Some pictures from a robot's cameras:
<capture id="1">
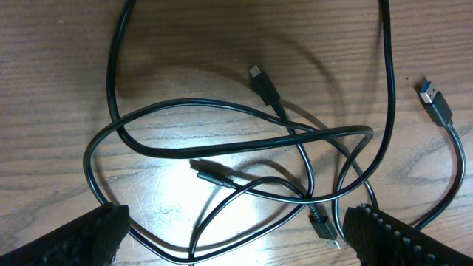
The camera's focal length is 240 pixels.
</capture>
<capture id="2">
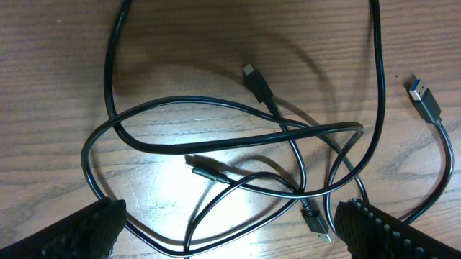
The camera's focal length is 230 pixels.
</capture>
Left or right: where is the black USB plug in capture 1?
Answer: Right.
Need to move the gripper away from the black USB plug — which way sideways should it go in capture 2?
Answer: Left.
